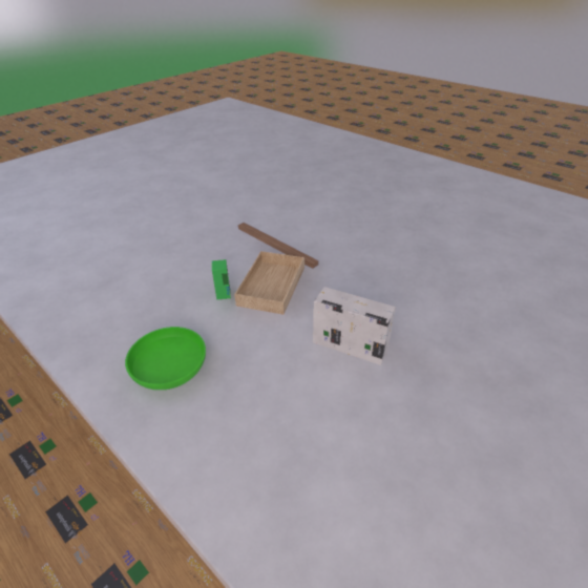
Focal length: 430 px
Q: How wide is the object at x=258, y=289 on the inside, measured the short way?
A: About 3 inches
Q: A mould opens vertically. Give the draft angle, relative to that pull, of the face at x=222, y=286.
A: About 0 degrees
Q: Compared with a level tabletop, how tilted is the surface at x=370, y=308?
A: About 0 degrees
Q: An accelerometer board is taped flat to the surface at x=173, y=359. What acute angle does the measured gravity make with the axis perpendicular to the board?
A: About 0 degrees
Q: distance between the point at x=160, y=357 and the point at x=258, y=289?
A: About 8 inches
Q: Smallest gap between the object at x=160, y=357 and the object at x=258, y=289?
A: About 4 inches
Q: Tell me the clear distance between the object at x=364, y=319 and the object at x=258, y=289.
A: About 3 inches
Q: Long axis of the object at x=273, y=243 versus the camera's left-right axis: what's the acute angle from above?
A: About 43 degrees
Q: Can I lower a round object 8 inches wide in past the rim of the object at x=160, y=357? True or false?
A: False
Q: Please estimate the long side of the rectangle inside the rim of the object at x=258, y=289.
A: About 5 inches
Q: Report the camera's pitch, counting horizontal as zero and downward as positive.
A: About 40 degrees
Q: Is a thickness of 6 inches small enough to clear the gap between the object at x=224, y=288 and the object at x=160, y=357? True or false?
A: False
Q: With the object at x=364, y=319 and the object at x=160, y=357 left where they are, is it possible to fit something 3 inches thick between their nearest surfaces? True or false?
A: True
